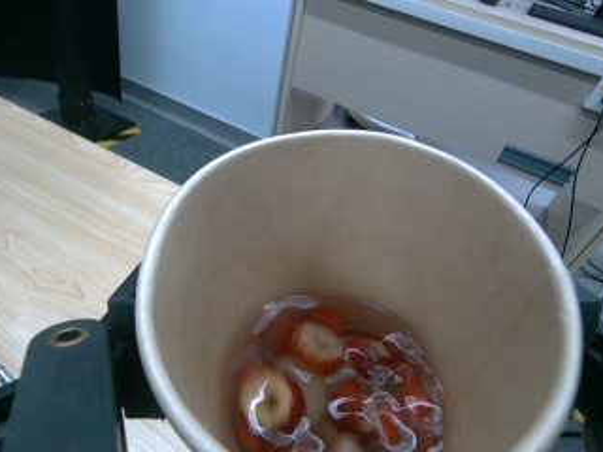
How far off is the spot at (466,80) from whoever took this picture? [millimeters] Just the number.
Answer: 1240
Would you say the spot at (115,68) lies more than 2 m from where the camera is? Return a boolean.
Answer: False
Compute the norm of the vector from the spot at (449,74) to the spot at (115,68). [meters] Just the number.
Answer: 1.162
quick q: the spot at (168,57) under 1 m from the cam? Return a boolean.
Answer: False
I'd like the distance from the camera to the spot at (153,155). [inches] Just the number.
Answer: 62.5
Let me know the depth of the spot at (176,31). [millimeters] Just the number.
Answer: 1595
